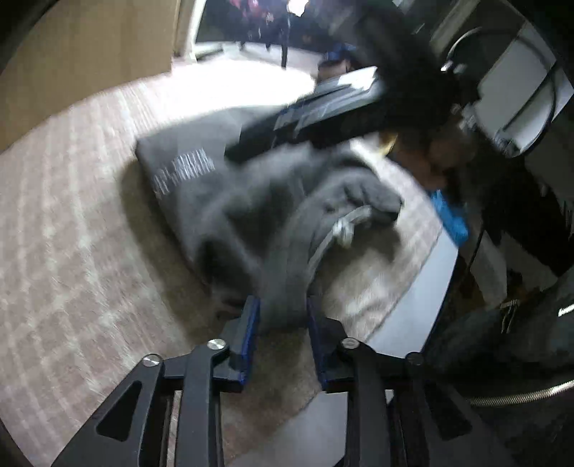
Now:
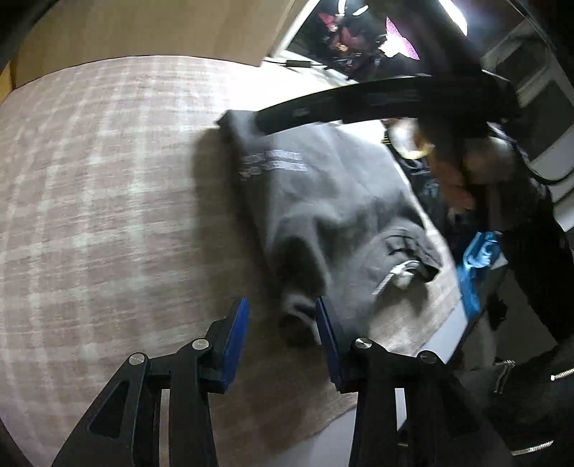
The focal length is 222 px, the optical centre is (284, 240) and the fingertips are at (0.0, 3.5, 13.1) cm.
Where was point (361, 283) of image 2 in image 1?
[293, 257]
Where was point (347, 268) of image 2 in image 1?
[276, 246]
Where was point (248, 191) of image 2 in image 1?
[164, 210]
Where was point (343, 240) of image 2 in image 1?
[267, 219]
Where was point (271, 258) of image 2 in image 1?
[194, 264]
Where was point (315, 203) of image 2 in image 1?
[225, 196]
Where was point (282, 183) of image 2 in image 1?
[192, 189]
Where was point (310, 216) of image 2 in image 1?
[221, 211]
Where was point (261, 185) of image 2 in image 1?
[173, 200]
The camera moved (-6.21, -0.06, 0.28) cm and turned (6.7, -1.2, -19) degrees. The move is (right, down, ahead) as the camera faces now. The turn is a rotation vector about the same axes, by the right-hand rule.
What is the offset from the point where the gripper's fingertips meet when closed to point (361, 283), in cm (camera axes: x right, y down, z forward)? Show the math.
Match in image 1: (293, 257)
Lens distortion: small
Corrected for the turn = (293, 257) rotated by (-6.7, 1.2, 19) degrees = (287, 286)
Parallax in x = 287 − 361 = -74 px
Pixels from centre = 287 − 284 = 3 px
Depth = (focal length × move right − pixels from centre × move ahead) / parallax = (222 × (-6.21) − 3 × 0.28) / (-74) = (-1378.62 − 0.84) / (-74) = -1379.46 / (-74) = 18.6 cm
Right of the camera ≈ 6.8 cm
Down from the camera ≈ 3.8 cm
Offset = (right, down, depth) − fingertips = (6.8, 3.8, 18.6) − (0.0, 3.5, 13.1) = (6.8, 0.3, 5.5) cm
Between the fingers? no
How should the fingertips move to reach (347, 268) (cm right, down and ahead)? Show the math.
Match in image 1: (276, 246)
Lens distortion: small
Corrected for the turn = (276, 246) rotated by (-6.7, 1.2, 19) degrees = (275, 269)
Parallax in x = 275 − 347 = -72 px
Pixels from centre = 275 − 284 = -9 px
Depth = (focal length × move right − pixels from centre × move ahead) / parallax = (222 × (-6.21) − (-9) × 0.28) / (-72) = (-1378.62 − (-2.52)) / (-72) = -1376.1 / (-72) = 19.1 cm
Right of the camera ≈ 5.6 cm
Down from the camera ≈ 2.5 cm
Offset = (right, down, depth) − fingertips = (5.6, 2.5, 19.1) − (0.0, 3.5, 13.1) = (5.6, -1.0, 6.0) cm
Between the fingers? no
